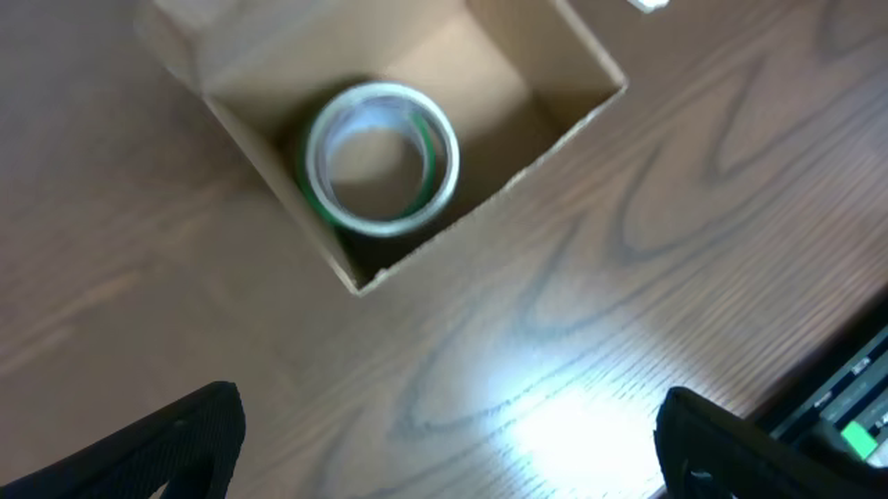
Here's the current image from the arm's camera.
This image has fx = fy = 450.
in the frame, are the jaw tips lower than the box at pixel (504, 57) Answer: Yes.
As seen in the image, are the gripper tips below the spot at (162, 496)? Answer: No.
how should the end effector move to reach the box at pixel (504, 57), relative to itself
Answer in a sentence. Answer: Move the gripper 4.5cm to the right, 5.3cm up and 30.9cm forward.
